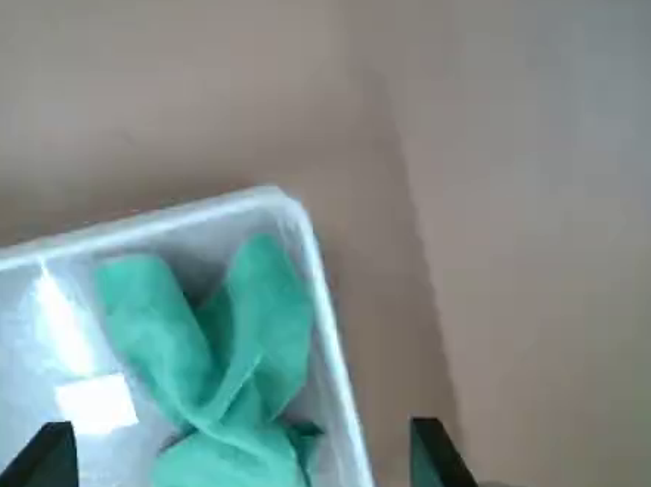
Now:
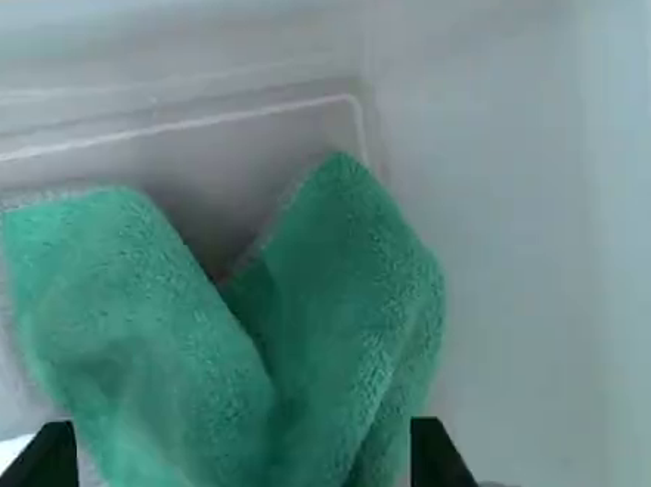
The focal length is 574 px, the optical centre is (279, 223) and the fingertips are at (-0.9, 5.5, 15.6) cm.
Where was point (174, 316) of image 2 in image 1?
[171, 324]
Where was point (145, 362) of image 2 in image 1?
[154, 344]
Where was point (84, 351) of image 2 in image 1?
[131, 336]
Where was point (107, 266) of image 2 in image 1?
[141, 294]
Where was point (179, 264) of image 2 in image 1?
[173, 299]
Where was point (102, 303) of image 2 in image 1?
[139, 312]
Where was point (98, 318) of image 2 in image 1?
[136, 320]
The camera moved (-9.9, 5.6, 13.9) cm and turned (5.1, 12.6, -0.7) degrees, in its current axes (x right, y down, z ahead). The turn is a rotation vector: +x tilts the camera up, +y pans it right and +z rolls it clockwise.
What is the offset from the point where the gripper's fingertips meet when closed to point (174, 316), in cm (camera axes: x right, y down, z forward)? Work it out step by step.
Same point in image 1: (171, 324)
Lens distortion: small
Without the rotation = (171, 324) rotated by (-5.1, -12.6, 0.7) degrees = (27, 385)
Parallax in x = 27 - 174 = -147 px
Pixels from centre = 27 - 279 = -252 px
Depth = (focal length * move right - pixels from centre * move ahead) / parallax = (574 * (-9.9) - (-252) * 13.9) / (-147) = (-5682.6 - (-3502.8)) / (-147) = -2179.8 / (-147) = 14.8 cm
Right of the camera = (x - centre x) * depth / focal length = (174 - 279) * 14.8 / 574 = -2.7 cm
Down from the camera = (y - centre y) * depth / focal length = (316 - 223) * 14.8 / 574 = 2.4 cm
From the fingertips = (right, down, depth) - fingertips = (-2.7, 2.4, 14.8) - (-0.9, 5.5, 15.6) = (-1.8, -3.1, -0.8) cm
Between the fingers? no
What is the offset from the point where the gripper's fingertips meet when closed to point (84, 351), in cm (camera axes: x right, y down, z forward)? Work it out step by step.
Same point in image 1: (131, 336)
Lens distortion: small
Without the rotation = (131, 336) rotated by (-5.1, -12.6, 0.7) degrees = (-22, 400)
Parallax in x = -22 - 84 = -106 px
Pixels from centre = -22 - 279 = -301 px
Depth = (focal length * move right - pixels from centre * move ahead) / parallax = (574 * (-9.9) - (-301) * 13.9) / (-106) = (-5682.6 - (-4183.9)) / (-106) = -1498.7 / (-106) = 14.1 cm
Right of the camera = (x - centre x) * depth / focal length = (84 - 279) * 14.1 / 574 = -4.8 cm
Down from the camera = (y - centre y) * depth / focal length = (351 - 223) * 14.1 / 574 = 3.1 cm
From the fingertips = (right, down, depth) - fingertips = (-4.8, 3.1, 14.1) - (-0.9, 5.5, 15.6) = (-3.9, -2.4, -1.5) cm
Between the fingers? no
